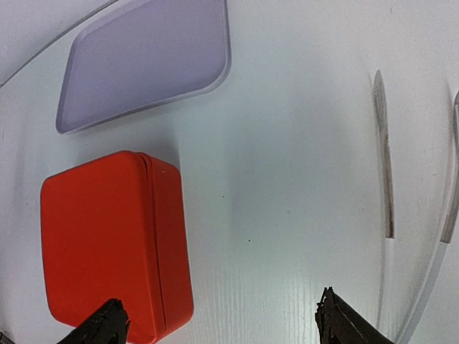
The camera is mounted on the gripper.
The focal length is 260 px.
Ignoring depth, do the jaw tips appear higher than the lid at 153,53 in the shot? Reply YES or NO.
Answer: NO
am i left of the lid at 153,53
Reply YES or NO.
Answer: NO
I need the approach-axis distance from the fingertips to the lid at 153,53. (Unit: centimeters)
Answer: 30.4 cm
